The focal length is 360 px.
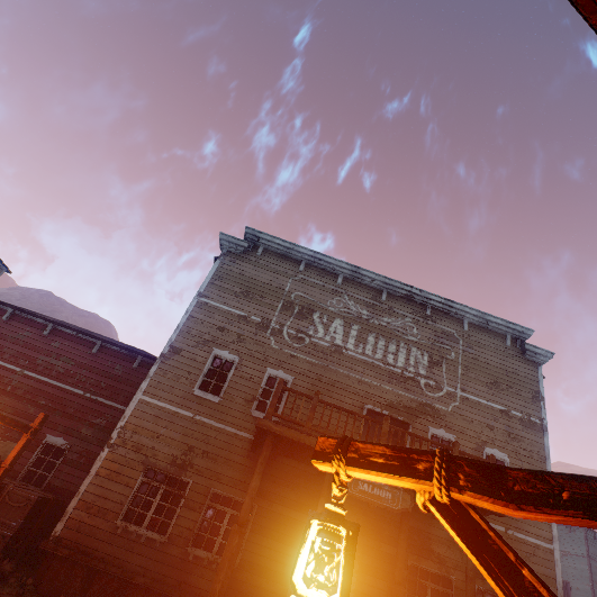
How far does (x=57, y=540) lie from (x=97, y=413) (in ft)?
16.3

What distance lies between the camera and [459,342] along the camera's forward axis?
1462cm

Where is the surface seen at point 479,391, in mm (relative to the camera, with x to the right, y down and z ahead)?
(6946, 3564, 13576)

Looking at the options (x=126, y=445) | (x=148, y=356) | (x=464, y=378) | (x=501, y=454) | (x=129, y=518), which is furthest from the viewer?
(x=148, y=356)

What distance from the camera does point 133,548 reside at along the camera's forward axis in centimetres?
955

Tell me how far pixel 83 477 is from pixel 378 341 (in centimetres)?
1149

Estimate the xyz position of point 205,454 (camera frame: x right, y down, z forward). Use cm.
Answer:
(-278, 470, 1098)

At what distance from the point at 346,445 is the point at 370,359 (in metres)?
12.1

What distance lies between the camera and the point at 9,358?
14.3 m

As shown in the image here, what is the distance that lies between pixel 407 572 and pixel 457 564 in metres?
1.59

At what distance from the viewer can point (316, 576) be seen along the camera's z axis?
19521 mm

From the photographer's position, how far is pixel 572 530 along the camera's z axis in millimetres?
29577

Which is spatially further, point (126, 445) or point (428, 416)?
point (428, 416)

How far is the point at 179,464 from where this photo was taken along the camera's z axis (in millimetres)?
10710

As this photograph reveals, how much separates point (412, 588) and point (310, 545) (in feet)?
37.6

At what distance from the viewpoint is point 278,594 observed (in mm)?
9483

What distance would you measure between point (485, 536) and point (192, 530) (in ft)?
35.1

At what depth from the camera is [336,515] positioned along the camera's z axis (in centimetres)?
163

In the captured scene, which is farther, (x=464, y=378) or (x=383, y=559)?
(x=464, y=378)

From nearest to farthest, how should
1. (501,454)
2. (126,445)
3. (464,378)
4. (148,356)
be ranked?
1. (126,445)
2. (501,454)
3. (464,378)
4. (148,356)

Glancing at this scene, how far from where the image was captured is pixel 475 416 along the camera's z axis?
13.0 meters

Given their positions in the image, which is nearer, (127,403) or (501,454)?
(501,454)

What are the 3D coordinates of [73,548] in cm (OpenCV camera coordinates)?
(-567, 632, 937)
